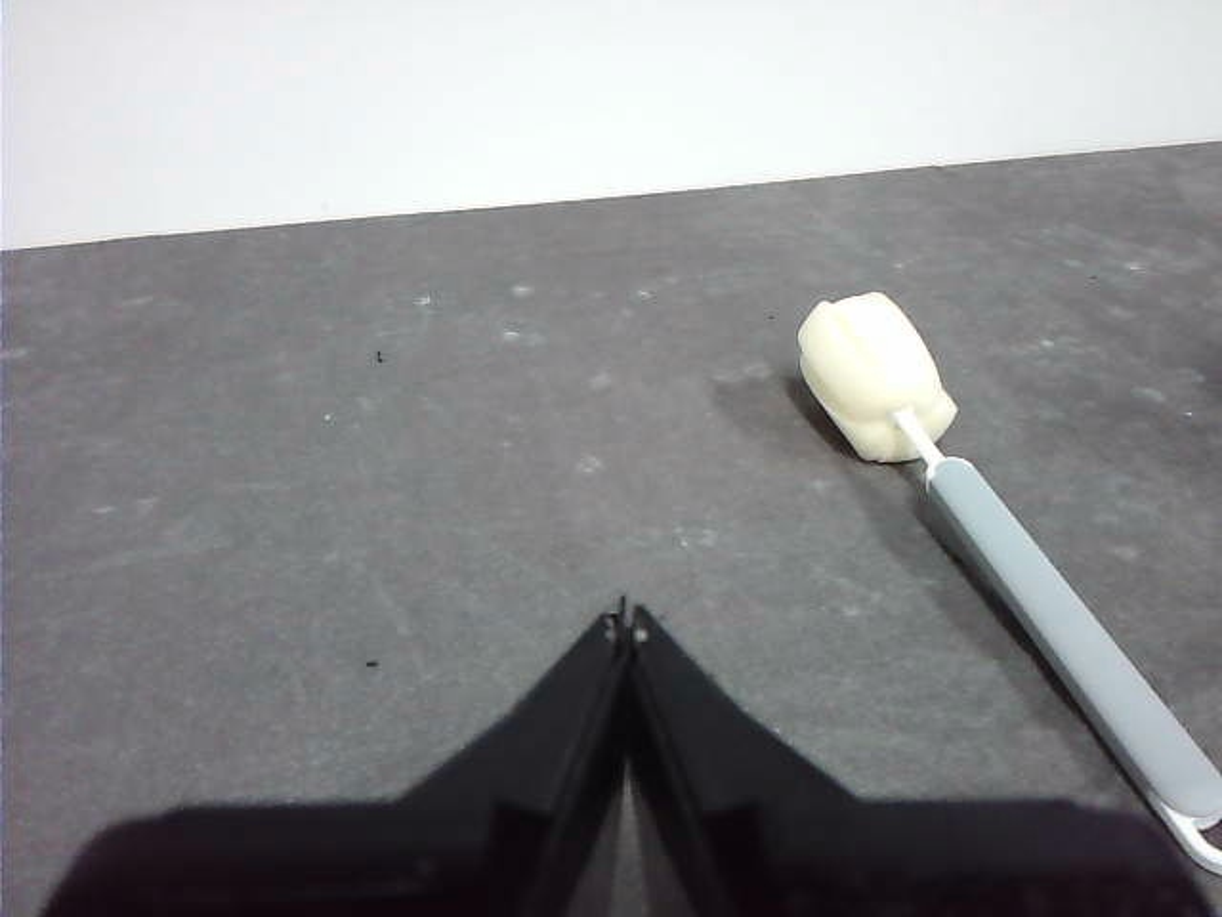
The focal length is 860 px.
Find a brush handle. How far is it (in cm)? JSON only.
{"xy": [1159, 755], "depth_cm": 23.9}
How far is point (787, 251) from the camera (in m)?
0.621
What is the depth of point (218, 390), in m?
0.455
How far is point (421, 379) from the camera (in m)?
0.465
